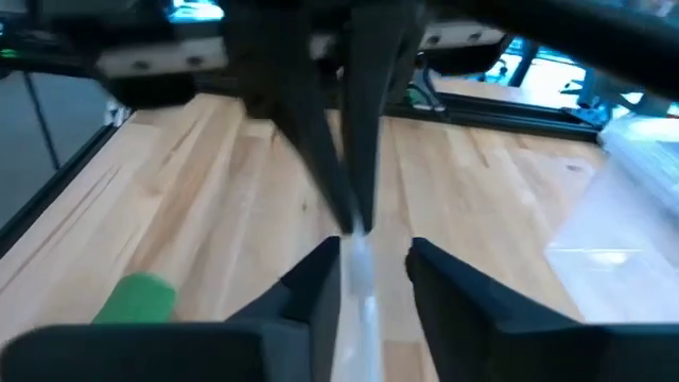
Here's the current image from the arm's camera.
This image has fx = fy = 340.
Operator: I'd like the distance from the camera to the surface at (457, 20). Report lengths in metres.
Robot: 0.145 metres
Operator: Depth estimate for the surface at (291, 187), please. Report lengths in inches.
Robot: 15.3 inches
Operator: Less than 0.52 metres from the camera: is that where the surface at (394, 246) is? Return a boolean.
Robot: true
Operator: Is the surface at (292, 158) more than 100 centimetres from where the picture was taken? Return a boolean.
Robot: false
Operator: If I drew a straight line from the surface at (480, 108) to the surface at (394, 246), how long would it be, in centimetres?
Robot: 34.5 centimetres
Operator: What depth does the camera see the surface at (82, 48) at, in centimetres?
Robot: 12.1 centimetres
